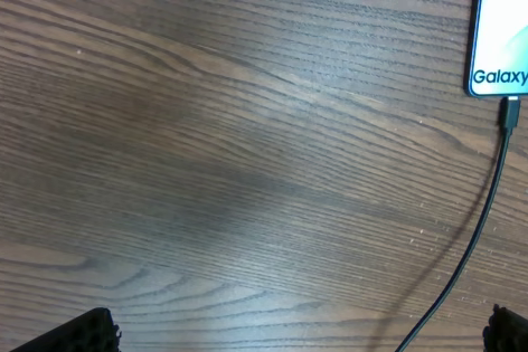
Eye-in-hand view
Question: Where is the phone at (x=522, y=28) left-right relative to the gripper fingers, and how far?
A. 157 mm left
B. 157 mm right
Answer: B.

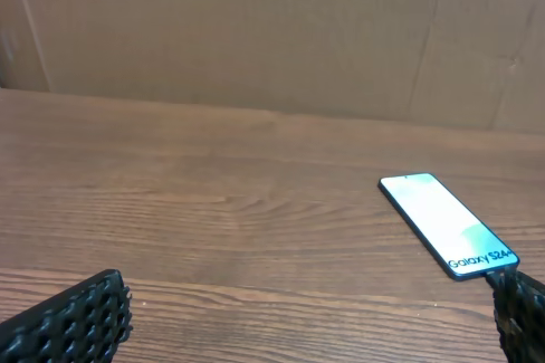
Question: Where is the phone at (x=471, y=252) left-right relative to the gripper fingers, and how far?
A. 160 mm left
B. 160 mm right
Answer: B.

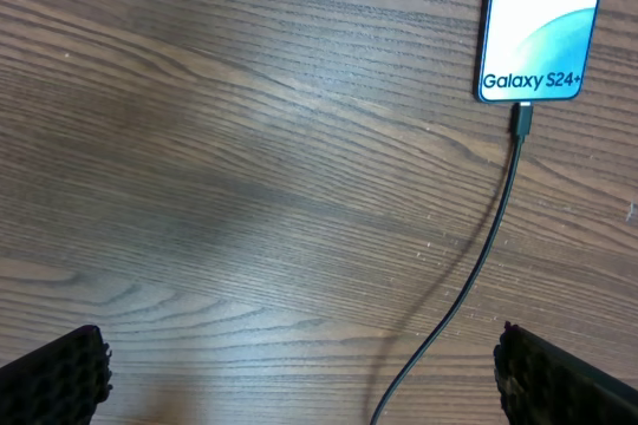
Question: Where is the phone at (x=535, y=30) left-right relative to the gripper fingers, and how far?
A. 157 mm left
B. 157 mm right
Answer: B.

